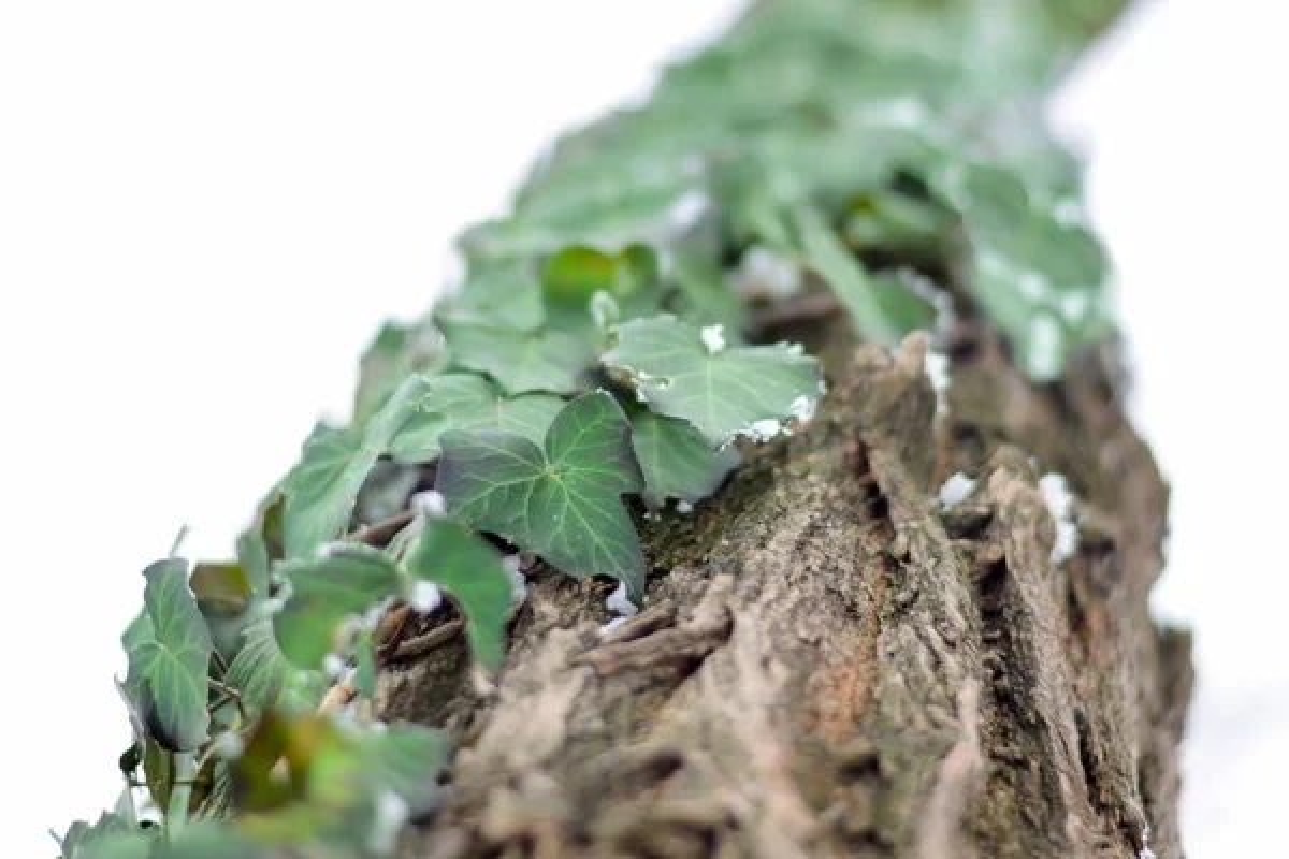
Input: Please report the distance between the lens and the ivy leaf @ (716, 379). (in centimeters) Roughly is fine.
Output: 31 cm.
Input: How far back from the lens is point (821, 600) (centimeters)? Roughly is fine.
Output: 29 cm.
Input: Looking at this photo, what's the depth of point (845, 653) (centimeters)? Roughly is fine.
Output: 28 cm.
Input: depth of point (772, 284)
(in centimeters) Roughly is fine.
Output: 43 cm.
